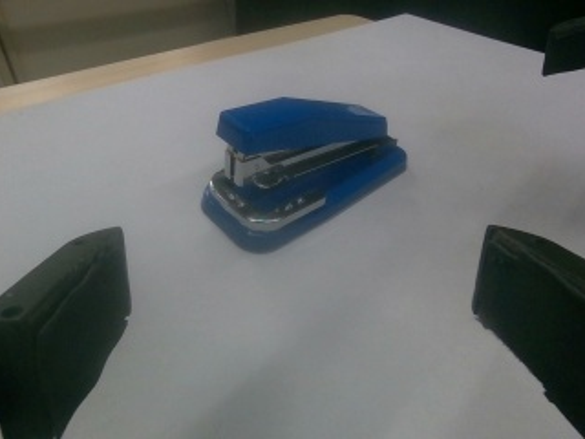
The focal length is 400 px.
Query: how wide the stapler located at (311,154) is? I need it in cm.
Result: 7.1 cm
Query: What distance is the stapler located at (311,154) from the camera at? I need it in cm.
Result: 22.1 cm
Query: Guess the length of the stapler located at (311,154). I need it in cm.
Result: 11.3 cm
